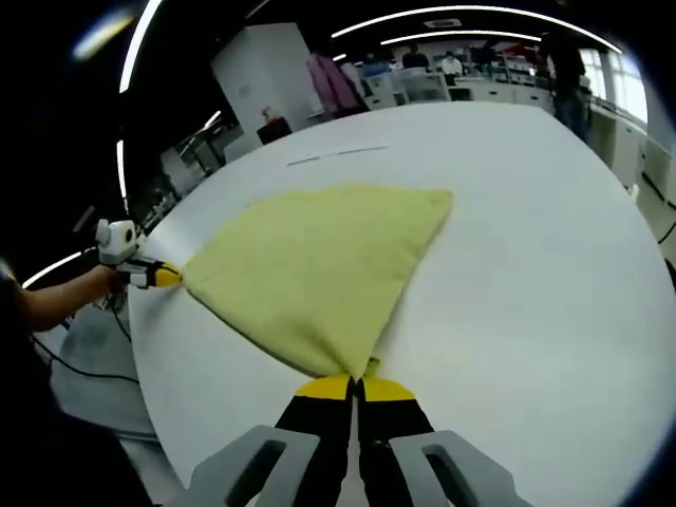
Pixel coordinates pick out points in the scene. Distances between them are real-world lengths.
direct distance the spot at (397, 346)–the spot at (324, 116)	294.0 cm.
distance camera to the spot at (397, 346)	13.3 cm.
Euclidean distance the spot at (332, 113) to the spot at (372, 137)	151.1 cm.
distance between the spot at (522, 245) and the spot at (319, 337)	17.4 cm.
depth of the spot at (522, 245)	14.5 cm.
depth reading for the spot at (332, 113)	156.0 cm.
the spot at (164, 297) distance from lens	31.5 cm.
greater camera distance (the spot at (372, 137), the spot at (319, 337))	The spot at (372, 137).
